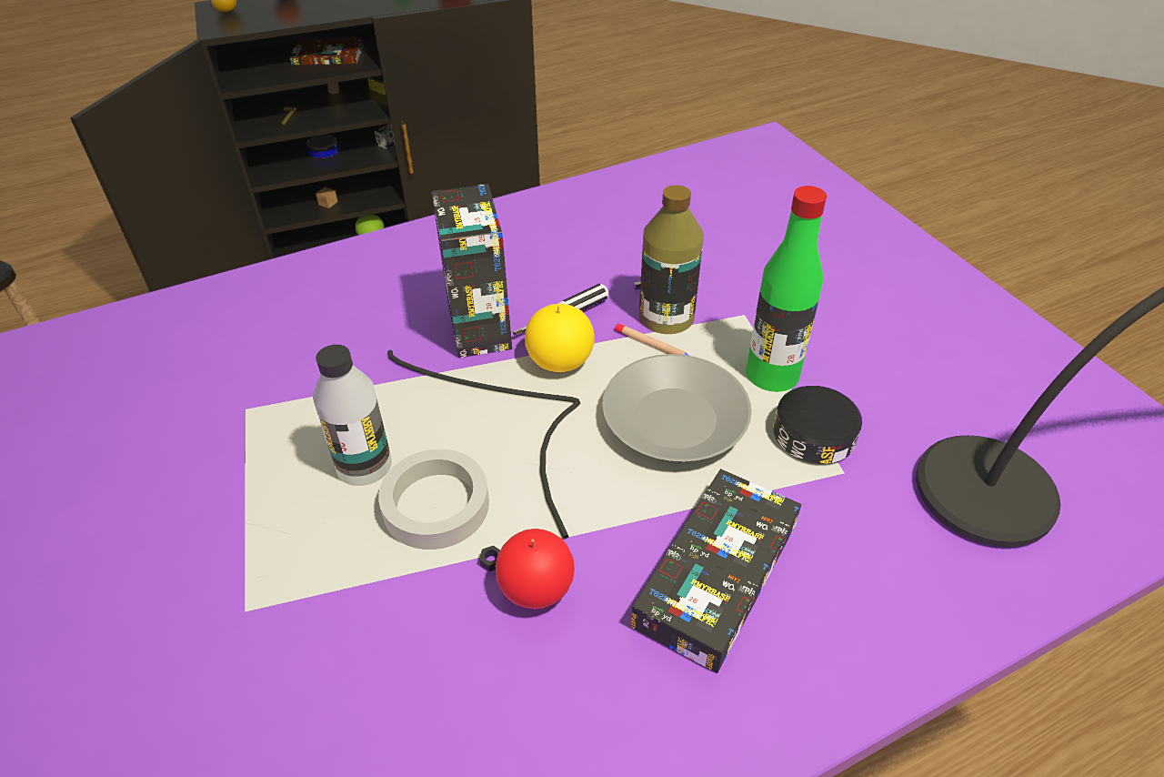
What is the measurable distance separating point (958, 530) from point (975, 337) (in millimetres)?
300

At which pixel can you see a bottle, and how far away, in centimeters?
[788,297], 85.1 centimeters

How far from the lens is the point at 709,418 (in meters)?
0.910

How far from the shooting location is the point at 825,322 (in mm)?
1025

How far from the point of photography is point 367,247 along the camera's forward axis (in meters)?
1.137

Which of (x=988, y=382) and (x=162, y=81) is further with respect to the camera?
(x=162, y=81)

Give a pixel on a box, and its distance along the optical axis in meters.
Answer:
(716, 570), 0.742 meters

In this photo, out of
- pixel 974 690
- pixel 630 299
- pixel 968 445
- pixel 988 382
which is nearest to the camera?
pixel 974 690

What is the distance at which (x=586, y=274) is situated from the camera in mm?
1093

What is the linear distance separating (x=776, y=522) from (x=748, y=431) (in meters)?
0.146

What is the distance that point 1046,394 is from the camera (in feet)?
2.444

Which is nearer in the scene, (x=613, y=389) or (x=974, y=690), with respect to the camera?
(x=974, y=690)

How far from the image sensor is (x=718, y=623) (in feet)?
2.314

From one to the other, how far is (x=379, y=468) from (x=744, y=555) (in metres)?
0.362

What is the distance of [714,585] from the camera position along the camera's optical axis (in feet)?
2.398

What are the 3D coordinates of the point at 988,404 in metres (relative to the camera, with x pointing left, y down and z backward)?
(-0.439, 0.017, -0.928)

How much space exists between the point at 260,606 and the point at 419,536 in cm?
14.9

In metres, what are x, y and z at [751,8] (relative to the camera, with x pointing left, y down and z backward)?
(-0.761, -1.704, -3.862)

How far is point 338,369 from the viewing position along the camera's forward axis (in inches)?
29.95
